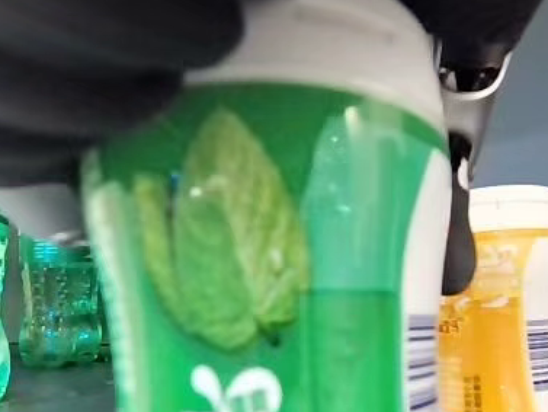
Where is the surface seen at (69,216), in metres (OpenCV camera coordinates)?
(-0.032, 0.002, 0.077)

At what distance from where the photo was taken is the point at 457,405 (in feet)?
0.473

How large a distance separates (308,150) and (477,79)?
1.89 inches

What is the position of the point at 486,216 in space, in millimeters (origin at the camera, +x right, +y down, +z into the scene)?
(71, 3, 148)

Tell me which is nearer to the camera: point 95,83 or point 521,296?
point 95,83

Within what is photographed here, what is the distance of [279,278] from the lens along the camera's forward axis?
0.051 metres

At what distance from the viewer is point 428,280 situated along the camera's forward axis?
5.9 centimetres

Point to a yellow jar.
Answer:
[506, 318]

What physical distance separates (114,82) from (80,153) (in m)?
0.012

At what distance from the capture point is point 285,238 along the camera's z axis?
5.3 centimetres

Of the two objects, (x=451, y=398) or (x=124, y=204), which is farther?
(x=451, y=398)

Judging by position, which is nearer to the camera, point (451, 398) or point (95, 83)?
point (95, 83)

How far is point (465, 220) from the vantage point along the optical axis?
95mm

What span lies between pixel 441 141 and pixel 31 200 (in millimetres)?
61

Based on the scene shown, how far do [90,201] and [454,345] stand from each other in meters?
0.130

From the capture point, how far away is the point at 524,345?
0.462ft

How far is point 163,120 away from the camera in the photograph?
0.058 metres

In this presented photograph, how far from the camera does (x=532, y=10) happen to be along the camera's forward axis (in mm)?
70
